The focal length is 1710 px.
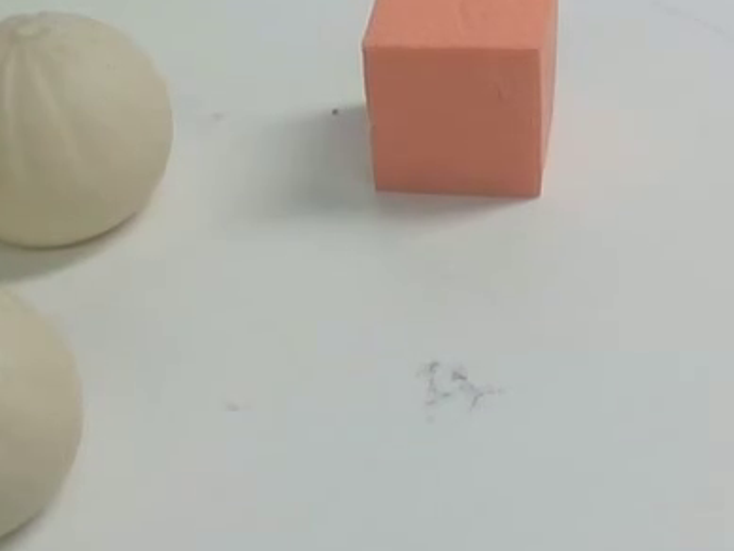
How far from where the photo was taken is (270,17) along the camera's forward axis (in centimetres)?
40.9

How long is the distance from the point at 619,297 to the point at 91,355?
3.95 inches

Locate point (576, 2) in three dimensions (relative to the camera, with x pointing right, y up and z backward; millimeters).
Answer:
(48, 62, -403)

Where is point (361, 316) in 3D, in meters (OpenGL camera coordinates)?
(-0.001, -0.008, -0.327)

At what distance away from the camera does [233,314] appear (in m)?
0.330

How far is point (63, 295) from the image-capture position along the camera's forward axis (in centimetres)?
33.9

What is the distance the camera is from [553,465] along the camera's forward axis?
294 mm

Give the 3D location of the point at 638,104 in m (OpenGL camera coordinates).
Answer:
(0.057, 0.036, -0.371)

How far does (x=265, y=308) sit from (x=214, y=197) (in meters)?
0.038

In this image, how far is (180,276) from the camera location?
0.340 metres

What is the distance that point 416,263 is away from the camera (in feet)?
1.107

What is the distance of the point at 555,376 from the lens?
0.310m

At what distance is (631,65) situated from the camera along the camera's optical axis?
38.1 centimetres

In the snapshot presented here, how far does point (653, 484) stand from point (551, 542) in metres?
0.021

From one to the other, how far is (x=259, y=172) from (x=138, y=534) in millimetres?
102

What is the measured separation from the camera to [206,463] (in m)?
0.300
